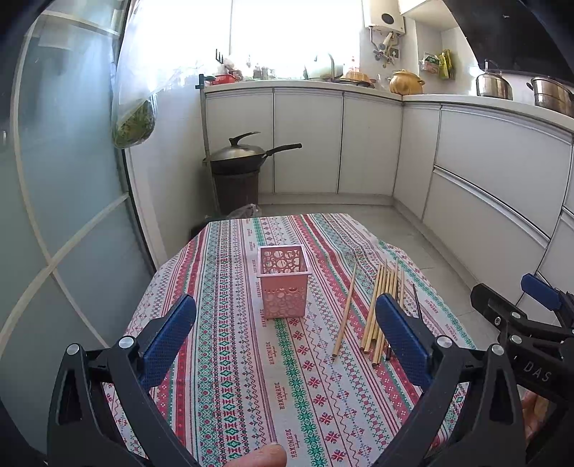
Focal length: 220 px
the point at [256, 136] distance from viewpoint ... 119.9 cm.
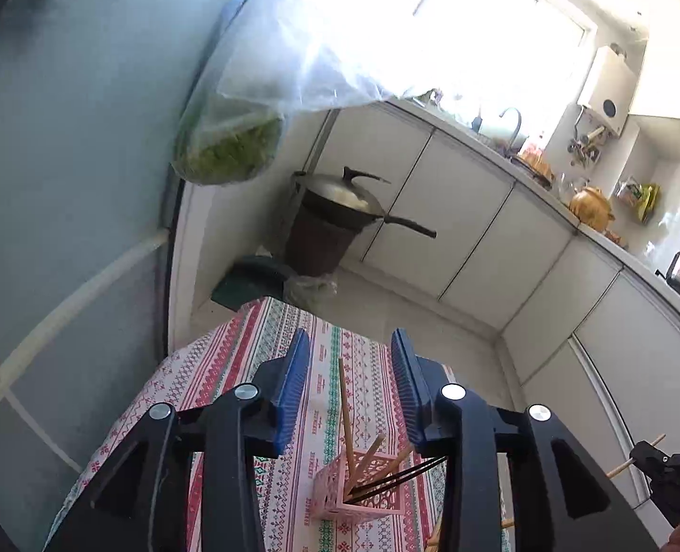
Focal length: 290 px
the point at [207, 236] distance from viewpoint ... 64.5 cm.
